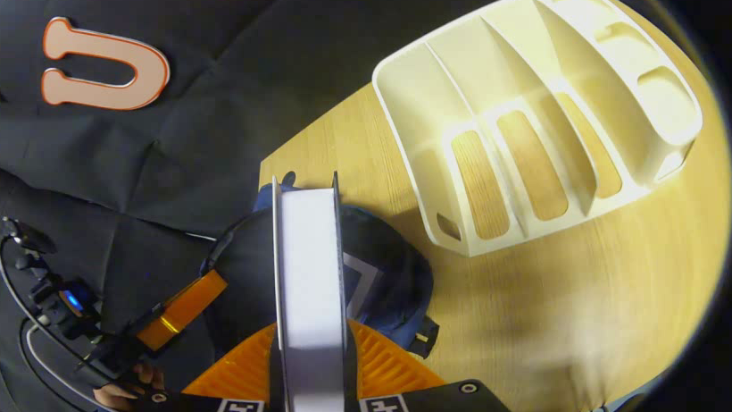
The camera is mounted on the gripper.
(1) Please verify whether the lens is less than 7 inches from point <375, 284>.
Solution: nope
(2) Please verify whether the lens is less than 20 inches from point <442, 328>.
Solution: yep
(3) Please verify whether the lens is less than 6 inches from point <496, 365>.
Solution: nope
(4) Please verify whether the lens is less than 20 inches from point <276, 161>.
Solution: nope
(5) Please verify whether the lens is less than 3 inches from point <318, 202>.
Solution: nope
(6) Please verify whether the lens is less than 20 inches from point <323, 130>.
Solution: nope
